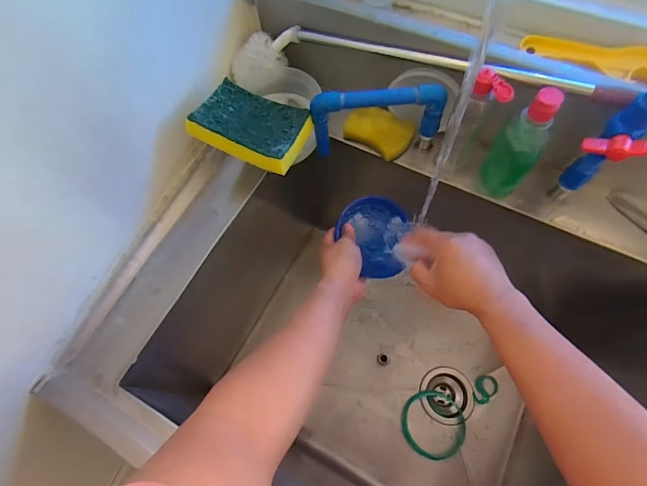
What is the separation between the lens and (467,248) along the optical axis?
39.3 centimetres

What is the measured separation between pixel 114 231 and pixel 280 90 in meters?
0.33

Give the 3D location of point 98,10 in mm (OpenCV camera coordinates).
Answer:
(-222, -230, 355)

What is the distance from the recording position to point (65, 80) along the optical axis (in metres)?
0.34

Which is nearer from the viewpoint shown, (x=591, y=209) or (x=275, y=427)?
(x=275, y=427)

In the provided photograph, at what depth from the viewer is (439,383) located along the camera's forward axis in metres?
0.80

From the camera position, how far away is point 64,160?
36.8cm

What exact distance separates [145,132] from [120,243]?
6.07 inches

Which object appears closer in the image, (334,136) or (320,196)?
(334,136)

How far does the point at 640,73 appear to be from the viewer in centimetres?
41.2

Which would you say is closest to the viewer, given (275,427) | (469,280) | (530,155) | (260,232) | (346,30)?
(275,427)

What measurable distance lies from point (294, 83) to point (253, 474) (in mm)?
522

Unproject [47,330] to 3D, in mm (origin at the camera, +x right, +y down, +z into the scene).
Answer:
(-328, 104, 427)

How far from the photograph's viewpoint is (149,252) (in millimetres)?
519

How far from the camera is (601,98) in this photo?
389 millimetres

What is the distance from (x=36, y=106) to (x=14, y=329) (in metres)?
0.24

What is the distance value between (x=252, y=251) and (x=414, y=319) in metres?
0.43

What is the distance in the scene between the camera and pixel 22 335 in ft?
1.30

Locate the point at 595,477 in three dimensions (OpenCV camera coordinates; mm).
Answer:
(205, 176, 271)

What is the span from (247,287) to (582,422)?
0.58m

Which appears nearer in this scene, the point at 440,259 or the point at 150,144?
the point at 440,259

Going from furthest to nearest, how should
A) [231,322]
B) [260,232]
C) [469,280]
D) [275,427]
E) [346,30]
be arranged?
[231,322], [260,232], [346,30], [469,280], [275,427]

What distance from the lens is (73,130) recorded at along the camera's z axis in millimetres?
366
